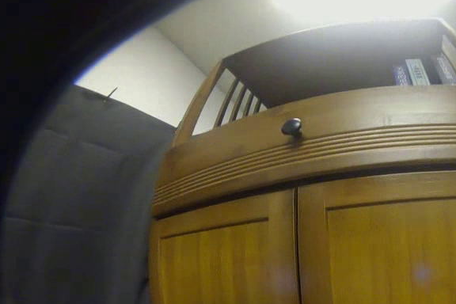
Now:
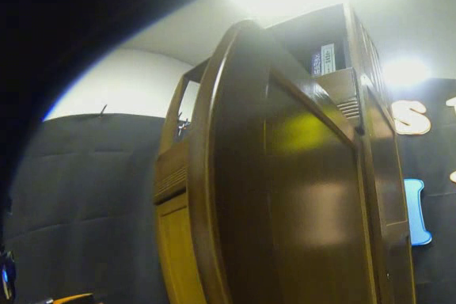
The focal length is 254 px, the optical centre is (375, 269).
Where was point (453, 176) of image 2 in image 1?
out of view
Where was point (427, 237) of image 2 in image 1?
out of view
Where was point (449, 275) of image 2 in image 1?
out of view
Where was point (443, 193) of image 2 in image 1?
out of view
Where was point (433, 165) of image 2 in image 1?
out of view
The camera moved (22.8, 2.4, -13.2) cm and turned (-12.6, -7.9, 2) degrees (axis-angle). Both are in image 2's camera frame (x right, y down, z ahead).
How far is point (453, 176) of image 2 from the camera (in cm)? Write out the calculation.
Same point in image 1: out of view, so can't triangulate
Estimated depth ≈ 94.3 cm
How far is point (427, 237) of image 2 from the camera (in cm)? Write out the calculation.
Same point in image 1: out of view, so can't triangulate
Estimated depth ≈ 97.4 cm
